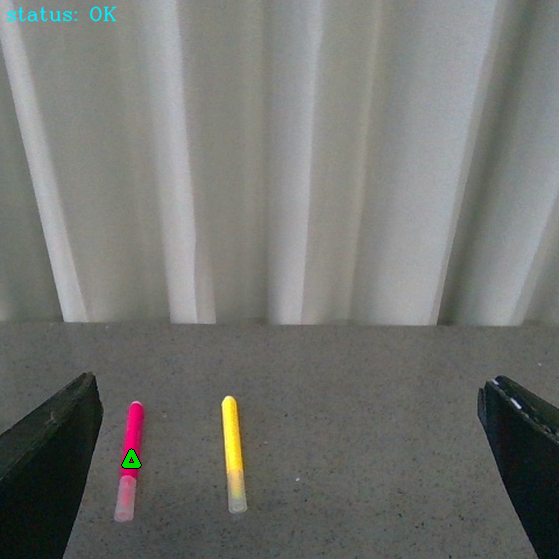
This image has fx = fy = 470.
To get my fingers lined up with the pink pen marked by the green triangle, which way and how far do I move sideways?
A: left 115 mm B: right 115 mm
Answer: A
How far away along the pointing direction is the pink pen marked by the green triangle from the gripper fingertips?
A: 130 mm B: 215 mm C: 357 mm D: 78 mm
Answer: B
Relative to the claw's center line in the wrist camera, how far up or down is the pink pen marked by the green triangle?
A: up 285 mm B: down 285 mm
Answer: B
